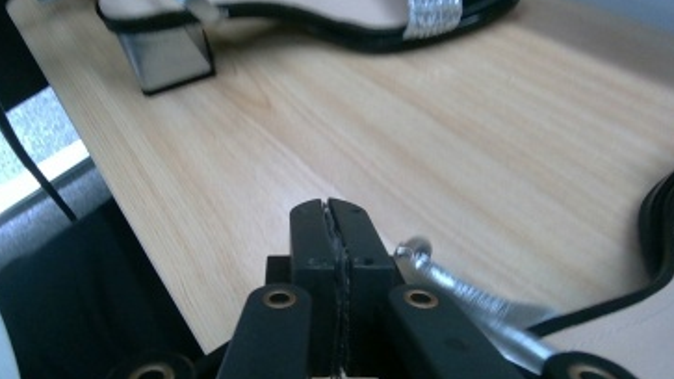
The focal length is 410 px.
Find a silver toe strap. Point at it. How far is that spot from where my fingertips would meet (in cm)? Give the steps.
Where the fingertips would meet: at (322, 232), depth ≈ 11.2 cm
Silver toe strap: at (440, 10), depth ≈ 21.9 cm
Forward = object depth - fingertip depth = 21.9 - 11.2 = 10.7 cm
Right of the fingertips ≈ 7.3 cm
Down from the fingertips ≈ -11.5 cm
Straight-line distance = √(forward² + right² + down²) = √(10.7² + 7.3² + (-11.5)²) = 17.3 cm
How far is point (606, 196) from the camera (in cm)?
17.1
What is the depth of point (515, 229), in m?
0.169
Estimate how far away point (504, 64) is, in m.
0.222
